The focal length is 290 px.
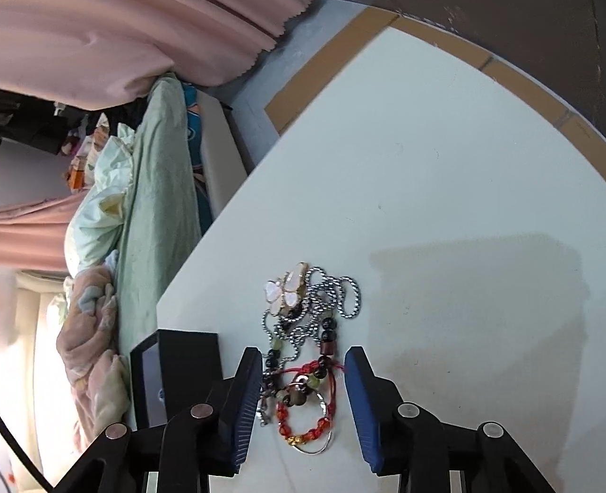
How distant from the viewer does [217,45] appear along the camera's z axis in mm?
1133

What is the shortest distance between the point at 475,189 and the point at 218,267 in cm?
22.4

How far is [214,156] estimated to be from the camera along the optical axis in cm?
86.6

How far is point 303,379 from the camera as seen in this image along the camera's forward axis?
16.4 centimetres

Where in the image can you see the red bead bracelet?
[308,423]

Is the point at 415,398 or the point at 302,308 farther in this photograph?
the point at 302,308

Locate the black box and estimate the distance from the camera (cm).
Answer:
(175, 374), 20.0 cm

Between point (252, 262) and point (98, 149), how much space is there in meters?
1.733

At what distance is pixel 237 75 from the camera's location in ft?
4.401

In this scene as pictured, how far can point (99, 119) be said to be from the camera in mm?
1256

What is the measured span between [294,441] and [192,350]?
11.7 centimetres

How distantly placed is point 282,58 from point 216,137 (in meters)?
0.611

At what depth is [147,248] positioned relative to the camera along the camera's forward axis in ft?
1.620

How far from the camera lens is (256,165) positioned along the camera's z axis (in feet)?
3.632

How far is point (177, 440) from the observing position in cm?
5.7

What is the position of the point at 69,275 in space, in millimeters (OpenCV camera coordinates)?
(-1870, 161, 1770)

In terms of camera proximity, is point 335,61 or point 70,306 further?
point 335,61

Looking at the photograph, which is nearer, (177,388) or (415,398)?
(415,398)

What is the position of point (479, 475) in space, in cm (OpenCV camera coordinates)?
(4.2, 5.1, 4.2)
